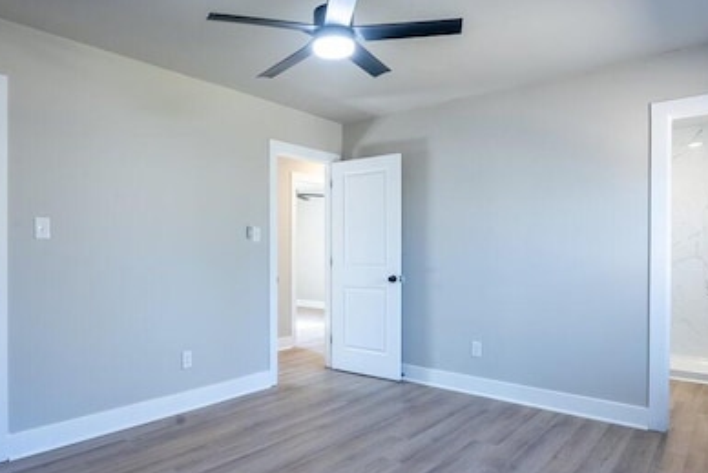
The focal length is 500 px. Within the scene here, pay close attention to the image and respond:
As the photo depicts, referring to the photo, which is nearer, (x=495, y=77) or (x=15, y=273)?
(x=15, y=273)

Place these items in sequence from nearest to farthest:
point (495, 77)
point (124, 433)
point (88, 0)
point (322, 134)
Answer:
point (88, 0), point (124, 433), point (495, 77), point (322, 134)

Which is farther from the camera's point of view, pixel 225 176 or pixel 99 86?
pixel 225 176

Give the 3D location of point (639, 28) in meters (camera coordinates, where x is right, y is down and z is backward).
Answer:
(1.66, -1.21, -3.16)

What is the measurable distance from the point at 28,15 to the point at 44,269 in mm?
1451

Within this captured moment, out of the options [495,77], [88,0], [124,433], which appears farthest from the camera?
[495,77]

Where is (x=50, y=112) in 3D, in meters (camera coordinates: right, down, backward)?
(-1.88, -0.76, -3.04)

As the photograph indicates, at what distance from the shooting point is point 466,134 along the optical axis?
176 inches

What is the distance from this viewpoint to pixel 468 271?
443cm

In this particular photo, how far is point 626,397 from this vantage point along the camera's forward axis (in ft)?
11.9

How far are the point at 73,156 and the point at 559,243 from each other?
3.49 m

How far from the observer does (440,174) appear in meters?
4.63

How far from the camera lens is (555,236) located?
399cm

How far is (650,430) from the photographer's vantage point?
11.4 ft

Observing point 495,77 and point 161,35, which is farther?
point 495,77

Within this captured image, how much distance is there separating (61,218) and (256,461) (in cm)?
192

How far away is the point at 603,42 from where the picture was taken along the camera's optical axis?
336 cm

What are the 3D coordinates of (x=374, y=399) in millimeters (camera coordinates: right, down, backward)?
(162, 1347, -4110)

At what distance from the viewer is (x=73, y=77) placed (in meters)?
3.16

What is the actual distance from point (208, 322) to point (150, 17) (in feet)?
7.23

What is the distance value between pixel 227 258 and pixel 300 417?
141 cm

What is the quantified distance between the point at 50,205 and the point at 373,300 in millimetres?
2859

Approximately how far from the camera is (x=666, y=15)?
301 cm
